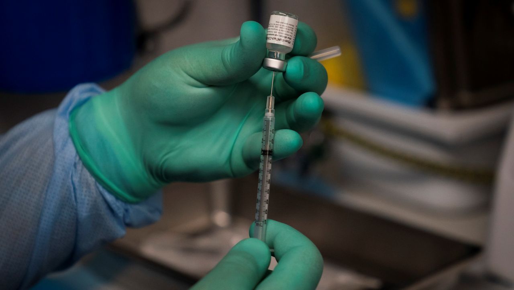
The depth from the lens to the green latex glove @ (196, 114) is 47.6 centimeters.
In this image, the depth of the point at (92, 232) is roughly 50.4 centimeters.
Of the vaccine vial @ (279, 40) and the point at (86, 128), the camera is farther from the point at (86, 128).
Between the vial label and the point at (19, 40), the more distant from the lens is the point at (19, 40).
